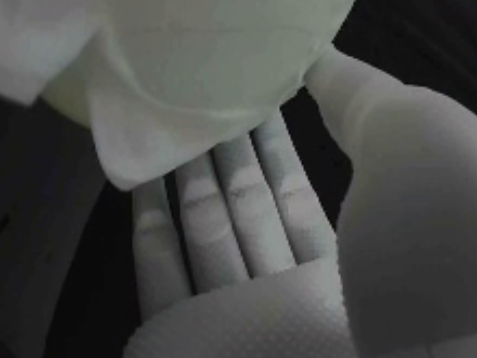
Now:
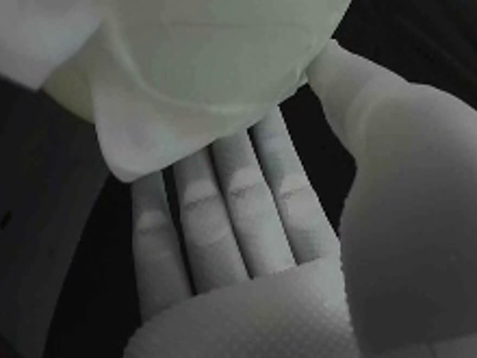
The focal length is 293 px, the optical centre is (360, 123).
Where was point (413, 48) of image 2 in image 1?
[413, 50]
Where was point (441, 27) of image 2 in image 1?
[441, 28]
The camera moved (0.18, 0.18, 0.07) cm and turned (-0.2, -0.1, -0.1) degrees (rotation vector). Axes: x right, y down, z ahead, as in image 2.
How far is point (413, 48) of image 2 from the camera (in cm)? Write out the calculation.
Same point in image 1: (413, 50)
Lens distortion: too large to triangulate
Depth ≈ 100.3 cm
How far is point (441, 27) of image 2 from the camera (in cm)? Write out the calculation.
Same point in image 1: (441, 28)
Lens distortion: too large to triangulate
Depth ≈ 113.4 cm
